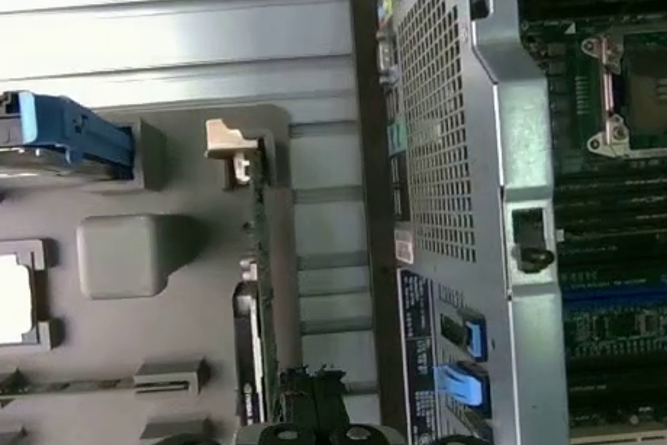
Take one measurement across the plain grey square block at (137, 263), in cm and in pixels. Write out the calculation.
True size ≈ 2.8 cm
Edge pixels: (135, 214), (139, 295)
Apparent size = √((139 - 135)² + (295 - 214)²) = 81 px
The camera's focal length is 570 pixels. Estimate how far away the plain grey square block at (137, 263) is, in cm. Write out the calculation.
Distance from the camera = focal length × true size / apparent size = 570 × 2.8 / 81 = 19.7 cm
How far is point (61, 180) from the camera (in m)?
0.281
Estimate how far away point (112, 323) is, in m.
0.336
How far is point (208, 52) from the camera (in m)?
0.338
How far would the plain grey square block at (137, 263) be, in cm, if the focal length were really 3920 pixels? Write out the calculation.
Distance from the camera = focal length × true size / apparent size = 3920 × 2.8 / 81 = 135.5 cm
